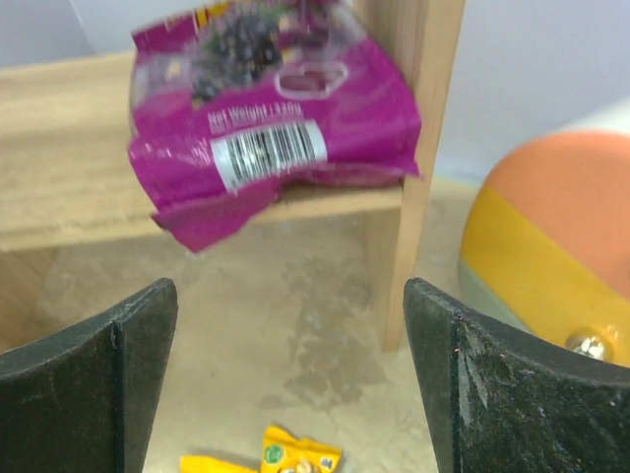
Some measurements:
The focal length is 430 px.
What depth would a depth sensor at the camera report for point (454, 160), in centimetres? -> 54.4
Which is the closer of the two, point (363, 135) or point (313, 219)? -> point (363, 135)
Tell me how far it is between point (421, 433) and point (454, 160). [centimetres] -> 33.2
